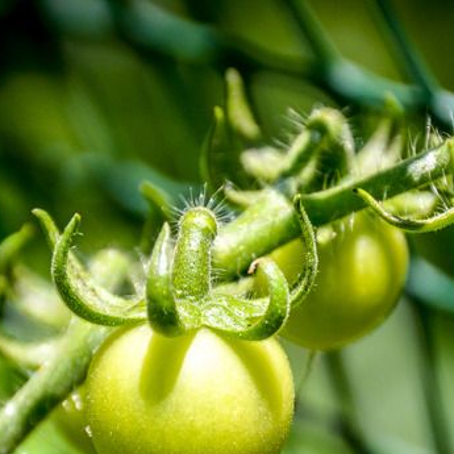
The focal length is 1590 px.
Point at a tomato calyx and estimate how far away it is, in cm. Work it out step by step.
Position in the image: (182, 283)
Edges: (53, 275), (308, 288)
Apparent span = √((308 − 53)² + (288 − 275)²) = 255 px
Physical span ≈ 2.7 cm
Depth = focal length × physical span ÷ apparent span = 1590 × 2.7 ÷ 255 = 16.8 cm
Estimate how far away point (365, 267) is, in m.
0.183
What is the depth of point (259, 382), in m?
0.168
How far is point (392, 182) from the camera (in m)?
0.179
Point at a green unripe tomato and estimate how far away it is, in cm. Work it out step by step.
Position in the image: (188, 416)
Edges: (86, 405), (291, 421)
Apparent span = √((291 − 86)² + (421 − 405)²) = 206 px
Physical span ≈ 2.2 cm
Depth = focal length × physical span ÷ apparent span = 1590 × 2.2 ÷ 206 = 17.0 cm
